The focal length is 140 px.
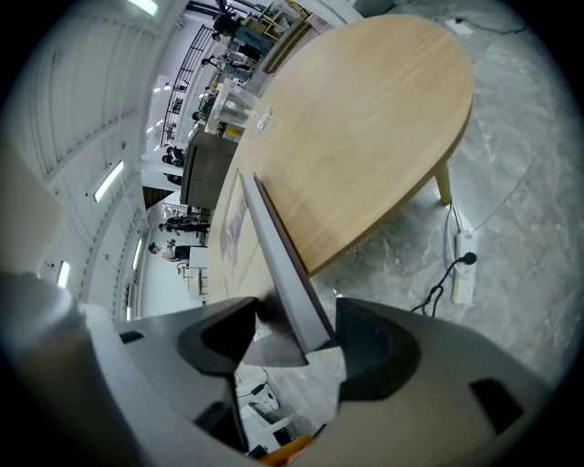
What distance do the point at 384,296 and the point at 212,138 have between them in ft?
5.964

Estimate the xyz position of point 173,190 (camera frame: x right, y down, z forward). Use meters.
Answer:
(-4.007, -1.401, 3.702)

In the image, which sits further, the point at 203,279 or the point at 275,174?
the point at 203,279

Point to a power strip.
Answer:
(464, 274)

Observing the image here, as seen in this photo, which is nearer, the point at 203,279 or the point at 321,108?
the point at 321,108

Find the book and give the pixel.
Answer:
(274, 245)

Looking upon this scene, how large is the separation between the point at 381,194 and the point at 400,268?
46.5cm

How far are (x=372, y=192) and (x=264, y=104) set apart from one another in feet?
1.164

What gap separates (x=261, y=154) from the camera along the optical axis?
230 millimetres

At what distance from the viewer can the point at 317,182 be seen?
0.387 ft

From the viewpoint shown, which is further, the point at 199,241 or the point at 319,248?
the point at 199,241

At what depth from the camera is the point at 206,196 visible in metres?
1.388

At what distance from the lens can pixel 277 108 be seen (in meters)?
0.203

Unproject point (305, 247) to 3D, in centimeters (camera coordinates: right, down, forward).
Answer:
(1.1, 1.4, 12.0)

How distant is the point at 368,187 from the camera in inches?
3.18

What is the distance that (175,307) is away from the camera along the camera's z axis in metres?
3.833

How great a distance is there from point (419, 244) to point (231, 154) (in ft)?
4.898

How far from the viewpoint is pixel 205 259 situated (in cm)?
220.1

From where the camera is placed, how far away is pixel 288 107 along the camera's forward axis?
0.174 meters
